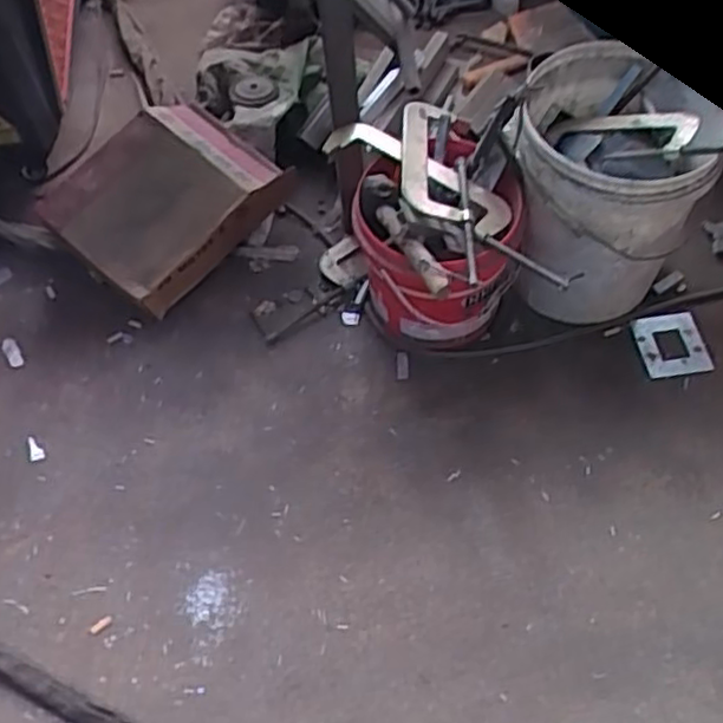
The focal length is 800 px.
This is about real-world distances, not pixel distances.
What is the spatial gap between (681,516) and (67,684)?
0.981 meters

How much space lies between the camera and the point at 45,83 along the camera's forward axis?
1522mm

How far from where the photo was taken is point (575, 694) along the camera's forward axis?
44.90 inches

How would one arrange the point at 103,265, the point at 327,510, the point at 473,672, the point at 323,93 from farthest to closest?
the point at 323,93 > the point at 103,265 > the point at 327,510 > the point at 473,672

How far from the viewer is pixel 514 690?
1.145 m

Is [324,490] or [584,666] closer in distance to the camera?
[584,666]

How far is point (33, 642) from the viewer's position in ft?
3.975

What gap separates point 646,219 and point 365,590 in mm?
730

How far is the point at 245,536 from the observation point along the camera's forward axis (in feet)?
4.230

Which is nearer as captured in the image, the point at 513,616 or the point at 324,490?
the point at 513,616

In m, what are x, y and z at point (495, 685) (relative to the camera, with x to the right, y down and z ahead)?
(0.193, 0.466, 1.147)

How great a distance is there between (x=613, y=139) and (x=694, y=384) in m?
0.467

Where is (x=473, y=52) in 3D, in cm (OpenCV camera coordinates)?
(32.0, -88.5, 228.3)

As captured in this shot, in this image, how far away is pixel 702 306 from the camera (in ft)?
5.157

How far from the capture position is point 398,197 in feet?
4.143

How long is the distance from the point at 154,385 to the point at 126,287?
0.197 metres

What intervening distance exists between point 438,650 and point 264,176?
0.947m

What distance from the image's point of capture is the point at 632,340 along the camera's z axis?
4.943 ft

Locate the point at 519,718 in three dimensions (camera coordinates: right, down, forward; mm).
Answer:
(222, 503, 1123)

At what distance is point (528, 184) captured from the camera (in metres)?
1.336

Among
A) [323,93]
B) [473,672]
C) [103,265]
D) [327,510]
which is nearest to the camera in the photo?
[473,672]

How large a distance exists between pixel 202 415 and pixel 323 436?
0.726 feet

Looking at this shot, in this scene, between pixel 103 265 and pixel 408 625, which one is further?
pixel 103 265
